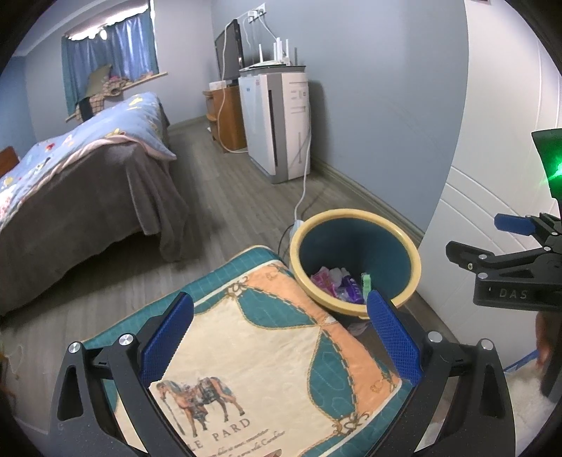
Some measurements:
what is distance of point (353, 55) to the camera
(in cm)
59.3
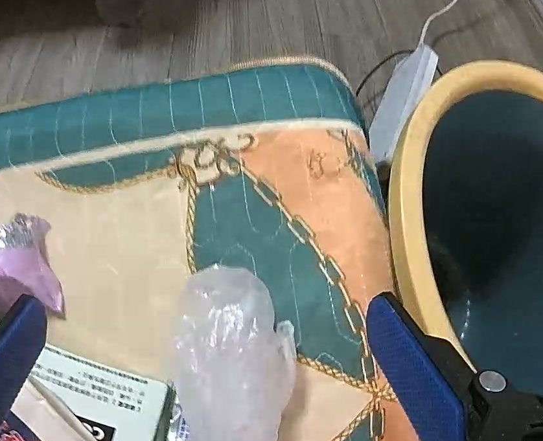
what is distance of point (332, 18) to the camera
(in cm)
61.3
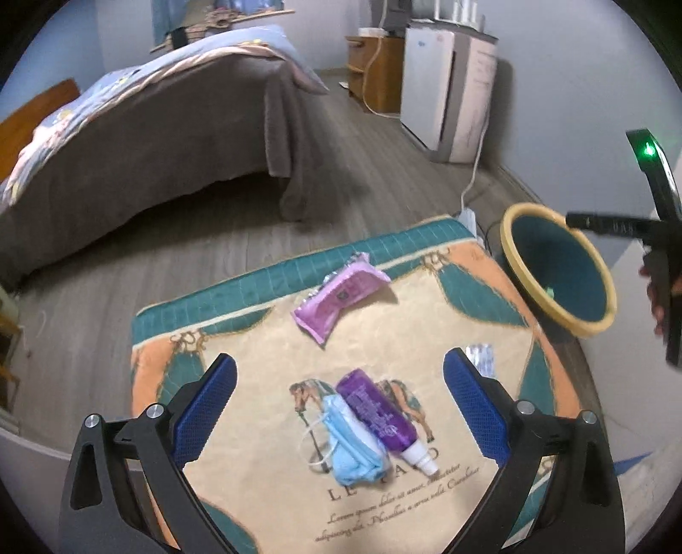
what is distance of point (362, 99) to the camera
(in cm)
130.8
